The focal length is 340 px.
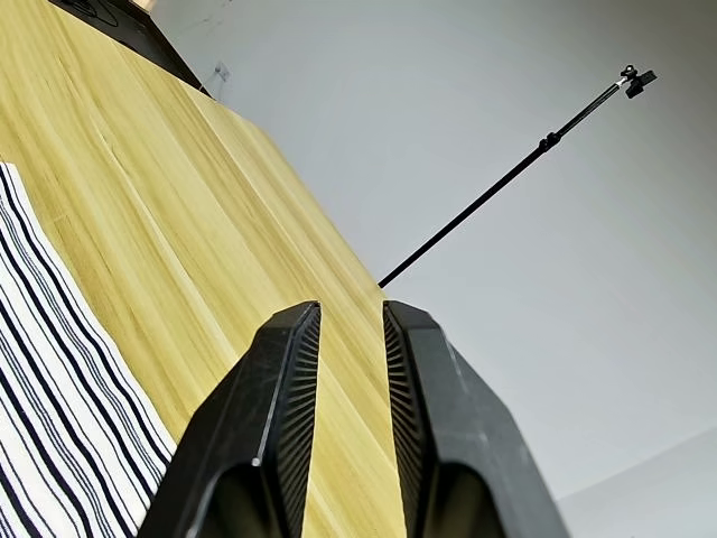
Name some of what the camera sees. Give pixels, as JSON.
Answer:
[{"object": "wall", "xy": [448, 112]}]

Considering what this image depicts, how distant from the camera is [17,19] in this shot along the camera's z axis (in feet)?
1.238

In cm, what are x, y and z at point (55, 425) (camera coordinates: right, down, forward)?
(-16.4, 7.4, 18.3)

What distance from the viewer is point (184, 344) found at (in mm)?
280

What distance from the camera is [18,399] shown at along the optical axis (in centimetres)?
17.6

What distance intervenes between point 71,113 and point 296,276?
1.005ft

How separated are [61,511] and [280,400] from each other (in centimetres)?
18.7

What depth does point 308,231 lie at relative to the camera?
0.660 m

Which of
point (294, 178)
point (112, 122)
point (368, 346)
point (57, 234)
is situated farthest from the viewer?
point (294, 178)

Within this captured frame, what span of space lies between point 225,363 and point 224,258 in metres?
0.147

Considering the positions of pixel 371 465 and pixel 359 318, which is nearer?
pixel 371 465

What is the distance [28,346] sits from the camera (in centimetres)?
19.6

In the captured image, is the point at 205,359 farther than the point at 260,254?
No

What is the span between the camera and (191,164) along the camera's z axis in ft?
1.568

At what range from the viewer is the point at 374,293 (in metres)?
0.724

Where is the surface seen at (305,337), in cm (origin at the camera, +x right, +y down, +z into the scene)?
(-1.2, 1.1, 7.9)

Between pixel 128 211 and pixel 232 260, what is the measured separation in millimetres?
114

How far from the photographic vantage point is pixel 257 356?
70mm
